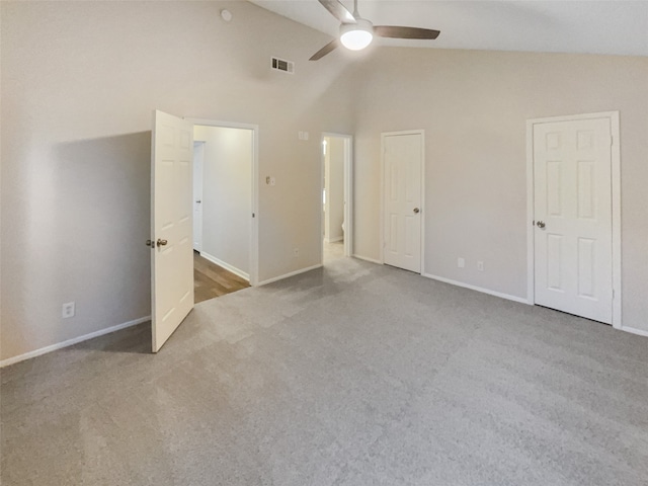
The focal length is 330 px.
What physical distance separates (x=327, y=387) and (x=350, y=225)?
12.6 ft

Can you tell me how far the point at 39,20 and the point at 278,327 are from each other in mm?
3138

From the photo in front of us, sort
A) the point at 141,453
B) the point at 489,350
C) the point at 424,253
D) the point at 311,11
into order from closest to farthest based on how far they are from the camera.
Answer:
1. the point at 141,453
2. the point at 489,350
3. the point at 311,11
4. the point at 424,253

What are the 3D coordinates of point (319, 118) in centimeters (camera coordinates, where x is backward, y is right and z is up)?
(-490, -7, 186)

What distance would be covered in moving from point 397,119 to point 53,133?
13.5 feet

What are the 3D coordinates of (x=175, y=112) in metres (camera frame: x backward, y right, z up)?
(-3.36, -1.52, 1.34)

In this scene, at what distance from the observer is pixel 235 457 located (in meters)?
1.70

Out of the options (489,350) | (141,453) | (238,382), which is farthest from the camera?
(489,350)

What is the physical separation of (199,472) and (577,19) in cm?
366

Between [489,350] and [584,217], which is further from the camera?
[584,217]

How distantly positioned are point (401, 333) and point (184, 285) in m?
2.22

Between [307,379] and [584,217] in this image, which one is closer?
[307,379]

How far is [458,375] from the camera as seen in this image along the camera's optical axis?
242 cm

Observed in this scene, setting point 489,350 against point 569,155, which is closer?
point 489,350

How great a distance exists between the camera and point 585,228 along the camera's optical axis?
3.27 meters

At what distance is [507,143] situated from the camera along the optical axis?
377cm

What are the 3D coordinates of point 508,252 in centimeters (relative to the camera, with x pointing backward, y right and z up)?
(-389, 220, -11)

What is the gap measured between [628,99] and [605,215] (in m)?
1.03

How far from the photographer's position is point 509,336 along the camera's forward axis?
300 centimetres

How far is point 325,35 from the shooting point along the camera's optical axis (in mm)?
4648

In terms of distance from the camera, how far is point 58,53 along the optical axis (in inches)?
102

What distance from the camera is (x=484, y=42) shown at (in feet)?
11.2

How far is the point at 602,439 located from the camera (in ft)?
5.91
